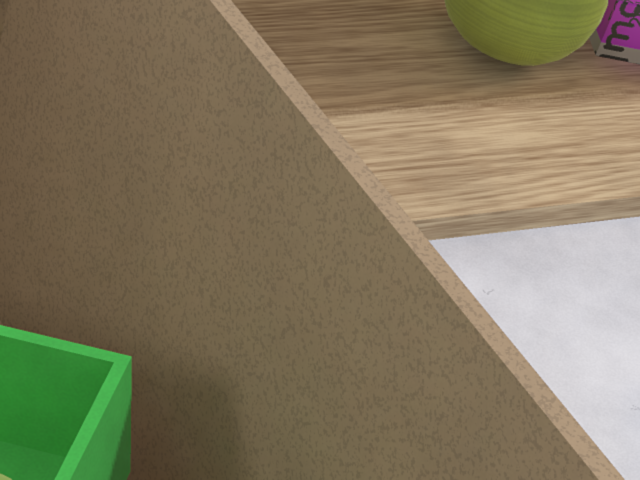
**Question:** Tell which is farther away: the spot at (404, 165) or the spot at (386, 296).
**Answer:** The spot at (404, 165) is the farther one.

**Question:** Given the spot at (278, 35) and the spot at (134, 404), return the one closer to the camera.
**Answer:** The spot at (134, 404) is nearer.

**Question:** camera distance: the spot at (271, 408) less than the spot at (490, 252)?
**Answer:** yes

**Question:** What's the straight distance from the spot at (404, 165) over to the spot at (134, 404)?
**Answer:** I'd say 23.4 centimetres.

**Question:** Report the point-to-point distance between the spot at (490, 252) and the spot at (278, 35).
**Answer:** Around 13.8 centimetres, point to point.

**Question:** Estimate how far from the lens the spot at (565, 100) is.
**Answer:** Depth: 87.5 centimetres.

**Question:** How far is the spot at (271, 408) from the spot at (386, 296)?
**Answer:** Best guess: 6.5 centimetres.

